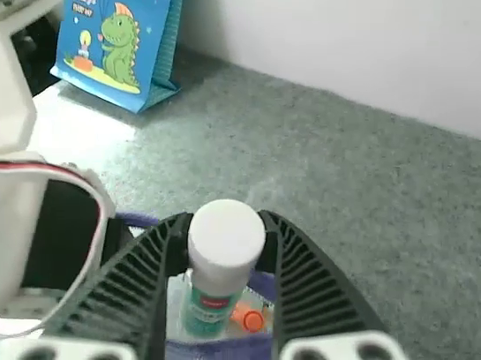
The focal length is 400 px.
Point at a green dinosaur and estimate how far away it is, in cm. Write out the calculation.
Location: (121, 29)
Opposite edges: (120, 3), (120, 82)
Size in pixels = 82 - 3 = 79 px
Physical size ≈ 10.9 cm
Distance from the camera = focal length × physical size / size in pixels = 400 × 10.9 / 79 = 55.2 cm
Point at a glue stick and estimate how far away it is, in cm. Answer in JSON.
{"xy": [227, 231], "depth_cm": 11.4}
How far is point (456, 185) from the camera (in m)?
0.39
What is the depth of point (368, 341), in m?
0.07
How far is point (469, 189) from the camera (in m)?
0.38
